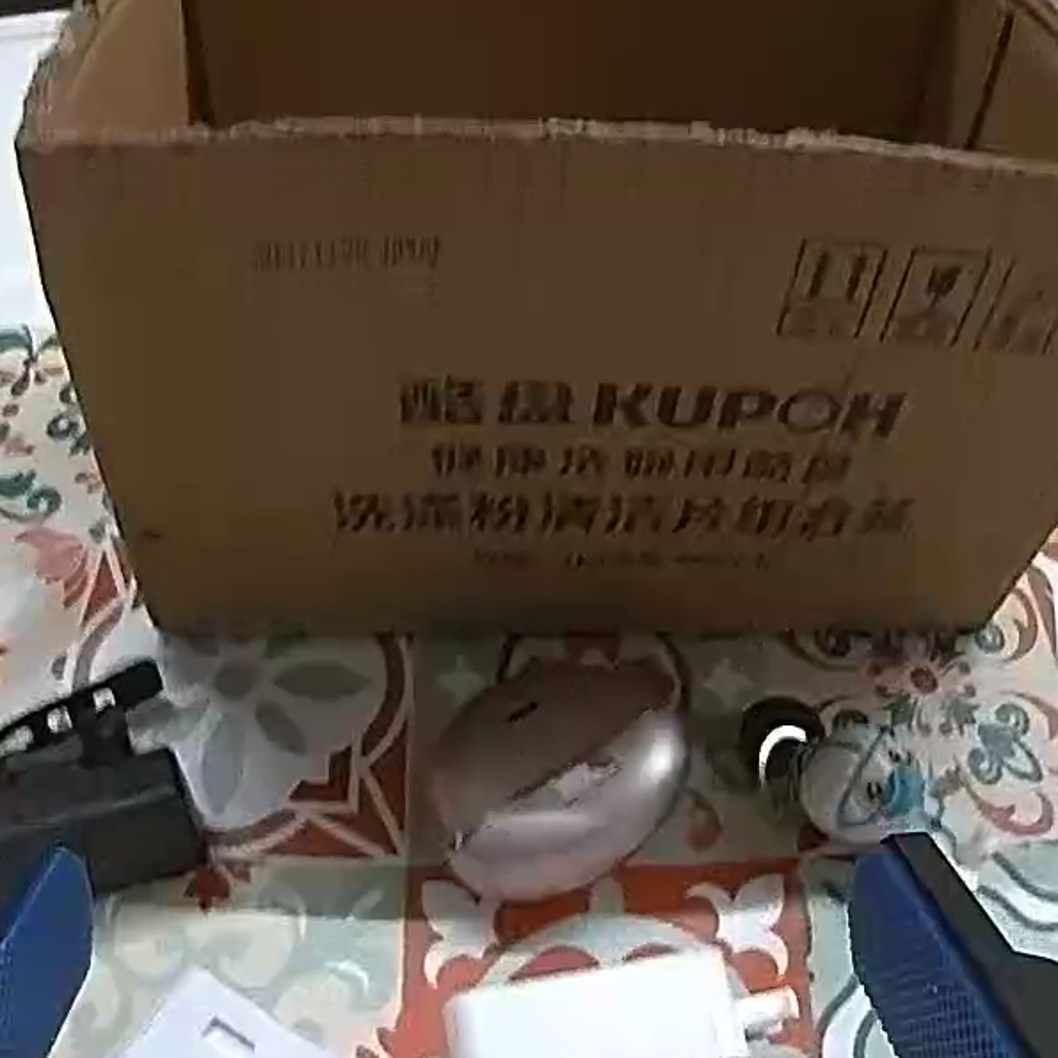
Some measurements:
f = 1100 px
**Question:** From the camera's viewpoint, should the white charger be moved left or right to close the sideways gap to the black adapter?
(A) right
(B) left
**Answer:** (B) left

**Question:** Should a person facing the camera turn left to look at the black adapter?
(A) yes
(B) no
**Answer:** (B) no

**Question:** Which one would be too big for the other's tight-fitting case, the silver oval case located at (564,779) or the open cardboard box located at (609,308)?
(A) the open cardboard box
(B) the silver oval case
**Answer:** (A) the open cardboard box

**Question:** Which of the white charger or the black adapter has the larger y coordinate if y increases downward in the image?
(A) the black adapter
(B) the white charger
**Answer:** (B) the white charger

